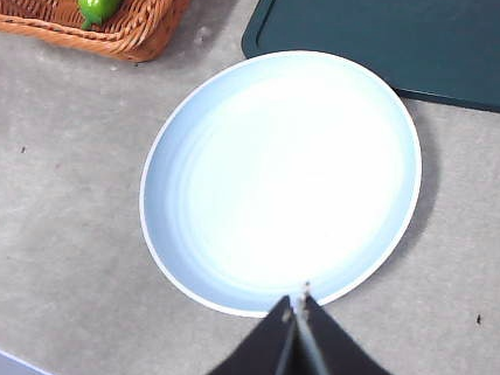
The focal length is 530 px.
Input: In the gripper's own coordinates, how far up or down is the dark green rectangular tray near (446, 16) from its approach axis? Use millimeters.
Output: up: 62 millimeters
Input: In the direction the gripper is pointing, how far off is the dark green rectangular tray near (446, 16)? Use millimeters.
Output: around 314 millimeters
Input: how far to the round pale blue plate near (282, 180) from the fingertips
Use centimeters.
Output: around 26.4 centimeters
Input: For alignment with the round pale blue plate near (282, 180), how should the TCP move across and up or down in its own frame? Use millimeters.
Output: left: 11 millimeters, then down: 48 millimeters
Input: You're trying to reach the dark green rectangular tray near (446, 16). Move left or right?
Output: right
